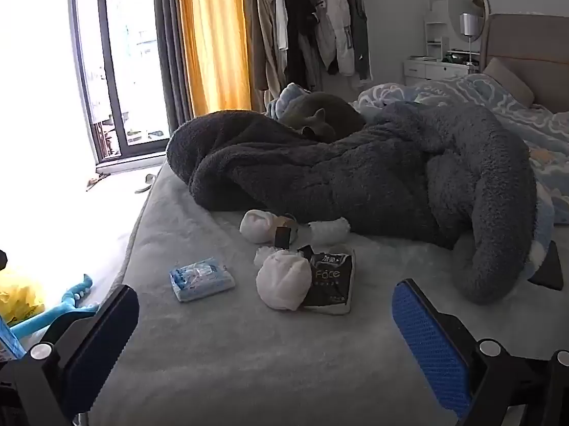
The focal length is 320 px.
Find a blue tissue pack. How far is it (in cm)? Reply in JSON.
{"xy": [202, 277], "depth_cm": 37.5}
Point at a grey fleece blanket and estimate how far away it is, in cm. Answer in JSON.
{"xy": [366, 165], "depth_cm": 52.2}
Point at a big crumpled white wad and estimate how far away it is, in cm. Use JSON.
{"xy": [284, 283], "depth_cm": 33.5}
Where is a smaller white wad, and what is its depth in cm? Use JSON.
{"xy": [257, 226], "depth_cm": 48.0}
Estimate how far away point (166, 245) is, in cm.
49.1
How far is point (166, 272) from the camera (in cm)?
41.9
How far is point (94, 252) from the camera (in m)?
1.31
